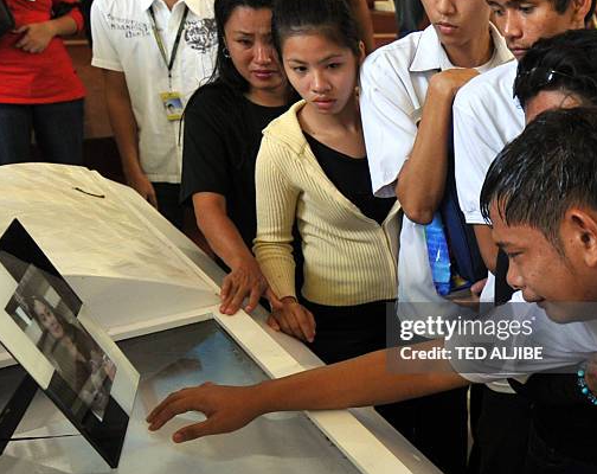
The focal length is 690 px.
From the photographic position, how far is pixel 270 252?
130 cm

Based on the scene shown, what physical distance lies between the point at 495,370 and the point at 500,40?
2.26 ft

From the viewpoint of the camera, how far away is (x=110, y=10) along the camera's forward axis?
1.96 m

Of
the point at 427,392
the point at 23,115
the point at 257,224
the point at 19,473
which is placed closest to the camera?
the point at 19,473

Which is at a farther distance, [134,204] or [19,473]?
[134,204]

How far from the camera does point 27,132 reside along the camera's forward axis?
2113 mm

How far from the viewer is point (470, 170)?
1.06 meters

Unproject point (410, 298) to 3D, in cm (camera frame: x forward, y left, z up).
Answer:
(127, -21, -11)

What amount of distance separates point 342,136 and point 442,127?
0.76 feet

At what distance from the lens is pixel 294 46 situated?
4.00 ft

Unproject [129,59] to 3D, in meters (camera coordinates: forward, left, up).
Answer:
(1.98, 0.48, 0.51)

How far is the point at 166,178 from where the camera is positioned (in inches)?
82.2

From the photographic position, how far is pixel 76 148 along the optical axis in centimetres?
222

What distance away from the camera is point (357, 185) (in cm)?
126

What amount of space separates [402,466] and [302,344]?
35 cm

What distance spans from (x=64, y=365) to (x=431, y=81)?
2.38 ft

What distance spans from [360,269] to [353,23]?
0.45 m

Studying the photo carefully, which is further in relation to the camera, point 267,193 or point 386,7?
point 386,7

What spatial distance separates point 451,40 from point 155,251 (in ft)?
2.11

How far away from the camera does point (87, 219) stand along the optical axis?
4.07 ft

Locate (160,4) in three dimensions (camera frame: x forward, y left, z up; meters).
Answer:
(1.94, 0.39, 0.65)

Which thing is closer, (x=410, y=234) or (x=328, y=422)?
(x=328, y=422)

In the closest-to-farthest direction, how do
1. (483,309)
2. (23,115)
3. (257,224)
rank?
(483,309), (257,224), (23,115)
